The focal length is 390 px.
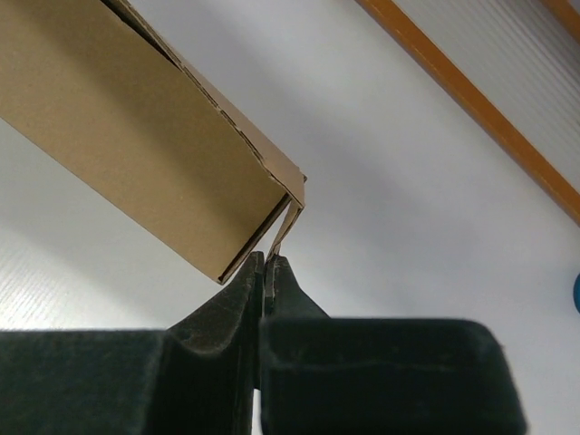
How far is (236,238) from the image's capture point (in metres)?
0.165

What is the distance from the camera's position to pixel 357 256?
1.223ft

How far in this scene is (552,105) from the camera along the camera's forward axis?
1.472 feet

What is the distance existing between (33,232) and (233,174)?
0.223 metres

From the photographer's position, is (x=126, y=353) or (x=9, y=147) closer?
(x=126, y=353)

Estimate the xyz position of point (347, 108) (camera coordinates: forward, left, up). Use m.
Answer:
(0.379, -0.055, 0.105)

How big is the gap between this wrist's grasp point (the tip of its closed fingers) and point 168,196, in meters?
0.050

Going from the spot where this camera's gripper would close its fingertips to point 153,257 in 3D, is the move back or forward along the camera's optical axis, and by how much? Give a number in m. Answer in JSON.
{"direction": "forward", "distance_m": 0.173}

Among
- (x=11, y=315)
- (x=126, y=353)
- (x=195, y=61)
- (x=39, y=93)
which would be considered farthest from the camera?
(x=195, y=61)

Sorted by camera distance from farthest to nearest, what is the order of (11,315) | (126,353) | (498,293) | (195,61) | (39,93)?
(498,293) → (195,61) → (11,315) → (39,93) → (126,353)

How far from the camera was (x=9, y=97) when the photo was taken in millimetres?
141

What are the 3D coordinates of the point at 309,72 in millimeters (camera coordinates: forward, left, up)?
(370, -18, 137)

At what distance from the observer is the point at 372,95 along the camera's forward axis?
1.272 feet

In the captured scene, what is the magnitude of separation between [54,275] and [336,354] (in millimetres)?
329

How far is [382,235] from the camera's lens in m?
0.382

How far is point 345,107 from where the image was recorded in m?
0.378

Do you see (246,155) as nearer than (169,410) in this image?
No

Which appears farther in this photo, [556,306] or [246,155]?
[556,306]

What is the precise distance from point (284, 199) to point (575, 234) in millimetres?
440

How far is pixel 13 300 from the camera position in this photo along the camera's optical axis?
0.959ft

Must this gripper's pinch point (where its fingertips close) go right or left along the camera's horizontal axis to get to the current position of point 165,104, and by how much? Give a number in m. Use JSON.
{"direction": "left", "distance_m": 0.041}

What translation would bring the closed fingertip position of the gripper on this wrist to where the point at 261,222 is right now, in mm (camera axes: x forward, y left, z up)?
(17, 4, 16)

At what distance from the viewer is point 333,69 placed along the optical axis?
1.239 ft

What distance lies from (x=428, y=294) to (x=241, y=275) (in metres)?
0.319

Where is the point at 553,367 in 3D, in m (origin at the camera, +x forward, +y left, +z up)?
(0.435, -0.291, -0.166)

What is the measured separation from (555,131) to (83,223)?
1.634 feet

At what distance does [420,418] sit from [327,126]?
0.358 metres
